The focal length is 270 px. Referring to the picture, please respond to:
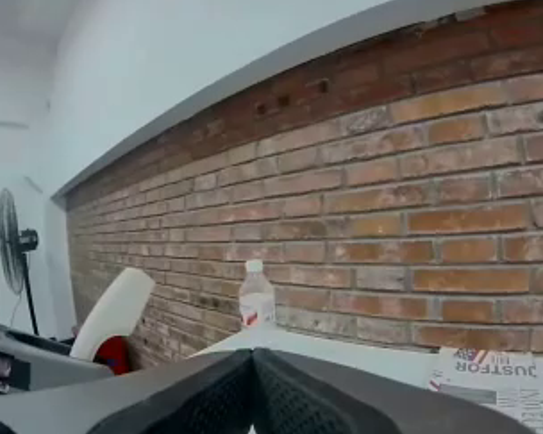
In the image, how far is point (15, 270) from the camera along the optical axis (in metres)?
1.601

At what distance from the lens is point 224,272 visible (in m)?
0.857

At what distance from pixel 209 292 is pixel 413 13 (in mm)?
953

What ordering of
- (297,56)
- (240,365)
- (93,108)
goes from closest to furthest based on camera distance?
(240,365)
(297,56)
(93,108)

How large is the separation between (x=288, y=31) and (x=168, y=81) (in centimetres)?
46.2

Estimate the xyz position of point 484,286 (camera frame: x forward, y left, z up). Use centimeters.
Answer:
(44.4, -41.4, -13.3)

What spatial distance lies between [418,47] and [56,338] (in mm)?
3205

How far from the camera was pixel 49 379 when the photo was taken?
129 millimetres

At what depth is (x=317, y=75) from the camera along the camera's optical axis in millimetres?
646

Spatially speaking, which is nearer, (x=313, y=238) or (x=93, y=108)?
(x=313, y=238)

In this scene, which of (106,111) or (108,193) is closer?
(106,111)

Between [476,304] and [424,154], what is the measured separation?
31.6cm

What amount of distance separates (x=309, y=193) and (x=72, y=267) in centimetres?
243.2

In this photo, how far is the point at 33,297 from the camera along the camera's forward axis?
74.82 inches

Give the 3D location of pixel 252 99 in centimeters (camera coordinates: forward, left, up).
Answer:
(77.2, 5.4, 35.5)

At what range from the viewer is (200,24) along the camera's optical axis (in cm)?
69.2

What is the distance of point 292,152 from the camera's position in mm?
698

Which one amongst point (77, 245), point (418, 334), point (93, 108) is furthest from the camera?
point (77, 245)

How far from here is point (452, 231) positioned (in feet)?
1.582

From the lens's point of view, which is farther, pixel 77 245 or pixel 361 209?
pixel 77 245

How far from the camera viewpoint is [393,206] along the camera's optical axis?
0.552 meters

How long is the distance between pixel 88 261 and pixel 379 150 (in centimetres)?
205.3

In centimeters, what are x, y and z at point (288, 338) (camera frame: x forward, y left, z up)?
(66.5, -4.6, -31.5)
